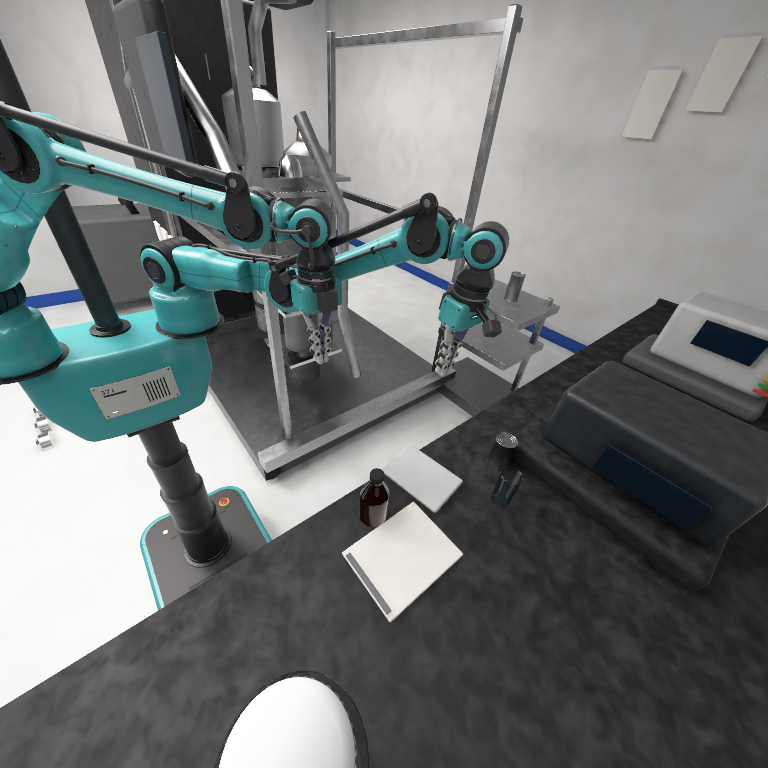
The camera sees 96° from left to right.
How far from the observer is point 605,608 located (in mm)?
854

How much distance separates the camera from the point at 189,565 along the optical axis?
148.0 cm

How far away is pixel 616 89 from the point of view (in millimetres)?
2732

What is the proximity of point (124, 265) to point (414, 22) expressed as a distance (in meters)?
4.06

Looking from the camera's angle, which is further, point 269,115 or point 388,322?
point 388,322

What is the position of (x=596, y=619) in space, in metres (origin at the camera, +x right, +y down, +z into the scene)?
(0.513, 0.569, 0.833)

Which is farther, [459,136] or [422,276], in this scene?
[422,276]

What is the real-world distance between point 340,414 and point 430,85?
13.239 feet

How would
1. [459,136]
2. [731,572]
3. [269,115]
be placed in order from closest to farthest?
[731,572], [269,115], [459,136]

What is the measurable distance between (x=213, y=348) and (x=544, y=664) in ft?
9.88

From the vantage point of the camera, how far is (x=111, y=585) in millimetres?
1608

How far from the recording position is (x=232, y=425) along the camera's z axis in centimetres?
238.7

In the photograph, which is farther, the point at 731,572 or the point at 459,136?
the point at 459,136

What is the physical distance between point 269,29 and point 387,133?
102.11 inches

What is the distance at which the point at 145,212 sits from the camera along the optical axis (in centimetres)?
331.3

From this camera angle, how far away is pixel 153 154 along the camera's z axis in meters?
0.46

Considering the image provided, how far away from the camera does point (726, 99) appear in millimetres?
2302

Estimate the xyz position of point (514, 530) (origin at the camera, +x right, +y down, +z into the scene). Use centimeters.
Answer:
(37.8, 42.5, 100.1)

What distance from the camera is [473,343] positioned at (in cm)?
246.1

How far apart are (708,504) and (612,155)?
321.9 cm

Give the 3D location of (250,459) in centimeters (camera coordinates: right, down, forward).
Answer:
(-86.6, 49.0, 224.0)

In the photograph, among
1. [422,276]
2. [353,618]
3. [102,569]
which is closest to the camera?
[353,618]

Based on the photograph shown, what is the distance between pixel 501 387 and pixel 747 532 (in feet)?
6.00
